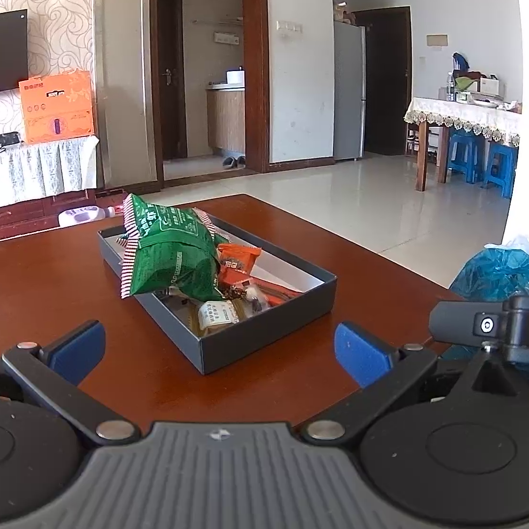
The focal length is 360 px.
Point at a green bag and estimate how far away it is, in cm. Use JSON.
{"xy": [170, 248], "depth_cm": 32.9}
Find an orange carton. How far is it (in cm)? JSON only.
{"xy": [56, 104], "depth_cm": 171.5}
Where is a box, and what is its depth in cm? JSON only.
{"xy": [215, 351], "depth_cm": 30.7}
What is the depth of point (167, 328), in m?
0.350
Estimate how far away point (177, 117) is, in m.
3.858
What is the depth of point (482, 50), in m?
2.994
